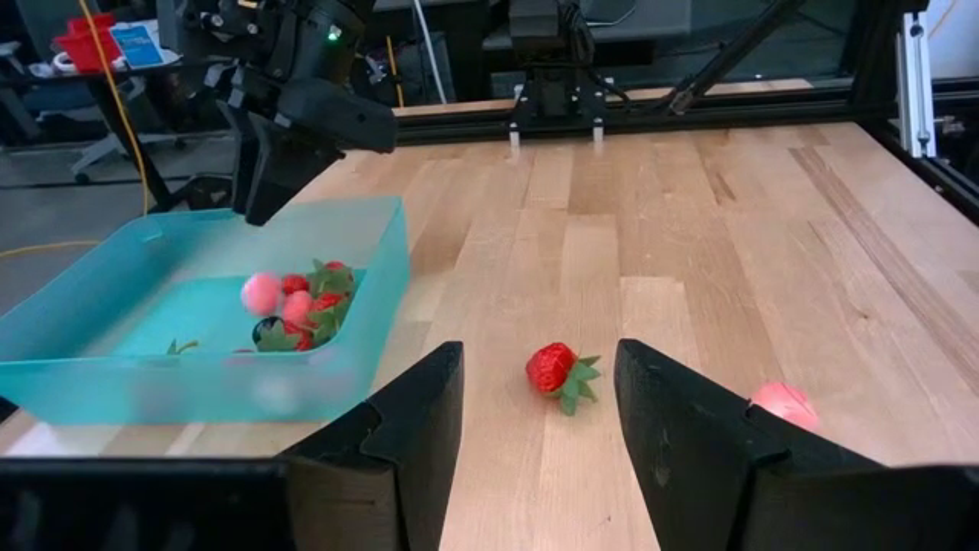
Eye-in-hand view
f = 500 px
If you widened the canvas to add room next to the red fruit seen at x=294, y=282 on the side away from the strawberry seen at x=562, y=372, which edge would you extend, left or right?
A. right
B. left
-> B
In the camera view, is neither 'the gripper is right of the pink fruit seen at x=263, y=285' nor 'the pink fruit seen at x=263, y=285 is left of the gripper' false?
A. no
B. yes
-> B
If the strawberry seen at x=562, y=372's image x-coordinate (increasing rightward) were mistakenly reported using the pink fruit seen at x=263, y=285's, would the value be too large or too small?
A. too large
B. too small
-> B
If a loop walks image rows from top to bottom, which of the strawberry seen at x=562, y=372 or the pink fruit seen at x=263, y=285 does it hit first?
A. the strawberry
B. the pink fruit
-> B
